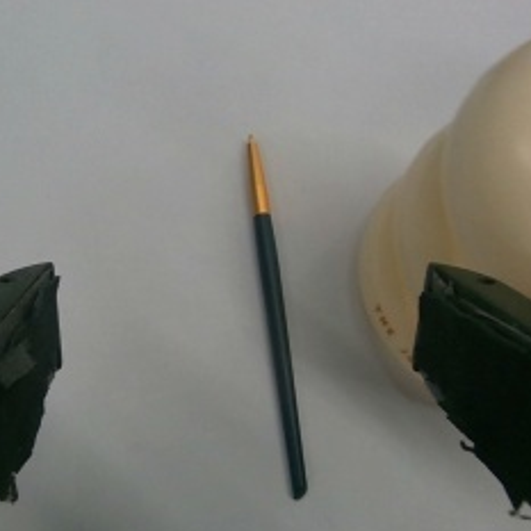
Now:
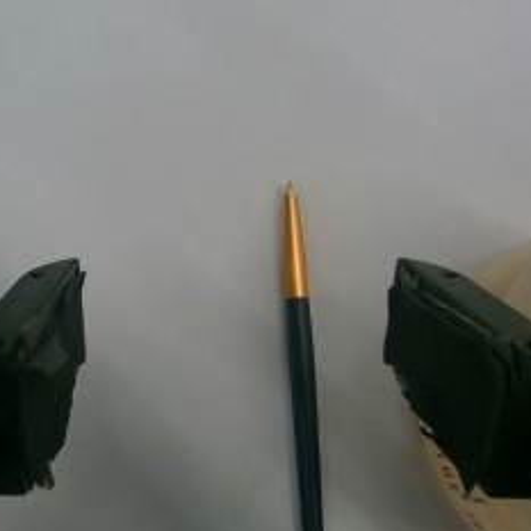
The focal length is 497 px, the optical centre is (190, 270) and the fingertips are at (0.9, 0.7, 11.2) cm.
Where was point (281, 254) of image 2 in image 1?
[246, 184]
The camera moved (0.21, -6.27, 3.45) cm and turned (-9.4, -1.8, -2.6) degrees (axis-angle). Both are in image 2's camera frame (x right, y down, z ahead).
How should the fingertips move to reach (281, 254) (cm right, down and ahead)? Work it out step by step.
Match in image 1: (246, 184)
Lens distortion: small
Without the rotation = (246, 184) rotated by (9.4, 1.8, 2.6) degrees = (271, 99)
Parallax in y = 99 - 254 = -155 px
Pixels from centre = 99 - 270 = -171 px
Depth = (focal length · move down - pixels from centre · move ahead) / parallax = (497 · (-6.27) - (-171) · 3.45) / (-155) = (-3116.19 - (-589.95)) / (-155) = -2526.24 / (-155) = 16.3 cm
Right of the camera = (x - centre x) · depth / focal length = (281 - 190) · 16.3 / 497 = 3.0 cm
Down from the camera = (y - centre y) · depth / focal length = (254 - 270) · 16.3 / 497 = -0.5 cm
From the fingertips = (right, down, depth) - fingertips = (3.0, -0.5, 16.3) - (0.9, 0.7, 11.2) = (2.1, -1.2, 5.1) cm
Between the fingers? no
